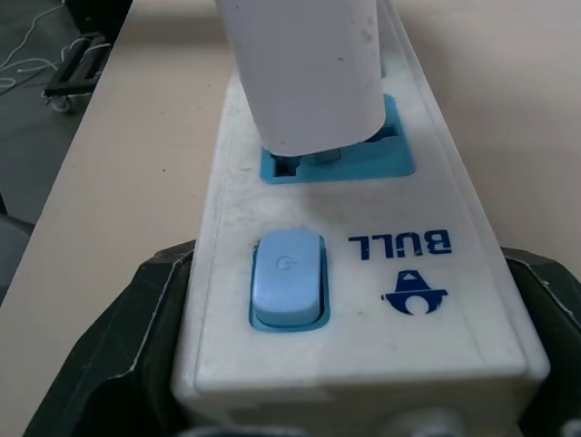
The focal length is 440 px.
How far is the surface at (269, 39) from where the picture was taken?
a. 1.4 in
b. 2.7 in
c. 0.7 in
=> b
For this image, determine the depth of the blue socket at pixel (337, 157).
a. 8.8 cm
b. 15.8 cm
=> a
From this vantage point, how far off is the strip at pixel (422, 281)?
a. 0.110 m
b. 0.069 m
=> b
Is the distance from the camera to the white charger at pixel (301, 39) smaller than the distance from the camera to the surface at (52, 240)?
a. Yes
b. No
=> a
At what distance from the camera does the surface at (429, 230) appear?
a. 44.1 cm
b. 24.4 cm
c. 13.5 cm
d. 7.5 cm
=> d
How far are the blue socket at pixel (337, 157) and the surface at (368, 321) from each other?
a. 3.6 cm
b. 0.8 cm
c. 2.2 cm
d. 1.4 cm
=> a
